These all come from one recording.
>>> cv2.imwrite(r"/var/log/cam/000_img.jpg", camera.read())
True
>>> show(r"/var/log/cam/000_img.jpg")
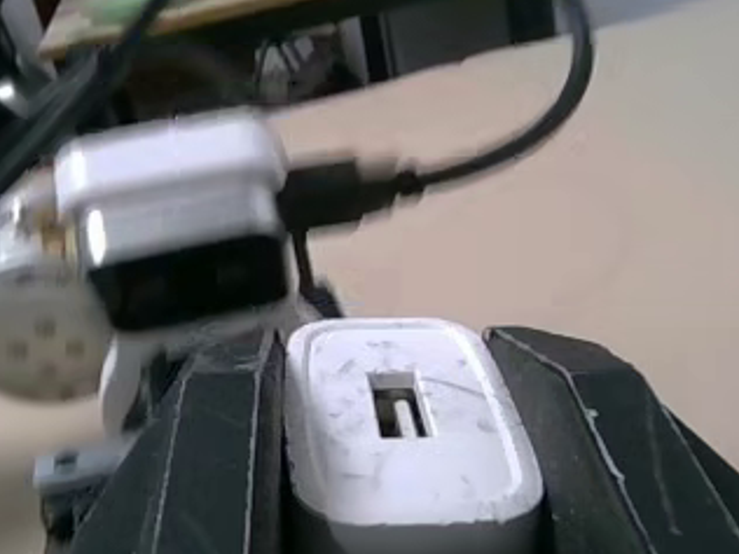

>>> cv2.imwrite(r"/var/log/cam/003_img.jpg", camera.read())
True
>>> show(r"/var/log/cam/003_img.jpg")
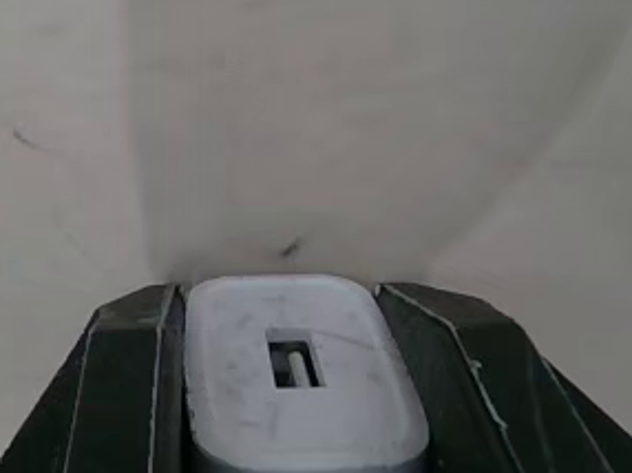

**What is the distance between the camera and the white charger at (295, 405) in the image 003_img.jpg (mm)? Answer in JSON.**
{"estimate_mm": 82}

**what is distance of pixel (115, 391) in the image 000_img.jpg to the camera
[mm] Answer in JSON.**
{"estimate_mm": 217}

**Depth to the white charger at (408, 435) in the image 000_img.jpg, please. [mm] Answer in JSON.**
{"estimate_mm": 84}

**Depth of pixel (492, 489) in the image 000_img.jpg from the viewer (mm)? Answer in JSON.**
{"estimate_mm": 78}

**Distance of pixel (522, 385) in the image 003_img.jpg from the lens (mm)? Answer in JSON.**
{"estimate_mm": 74}

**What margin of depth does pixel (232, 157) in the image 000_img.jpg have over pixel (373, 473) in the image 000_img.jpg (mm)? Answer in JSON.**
{"estimate_mm": 101}

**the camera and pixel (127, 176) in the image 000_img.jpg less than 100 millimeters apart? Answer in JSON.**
{"estimate": false}

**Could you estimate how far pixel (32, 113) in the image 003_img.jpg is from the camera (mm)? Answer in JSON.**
{"estimate_mm": 94}

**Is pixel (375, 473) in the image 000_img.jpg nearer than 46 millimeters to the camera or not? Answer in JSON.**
{"estimate": false}

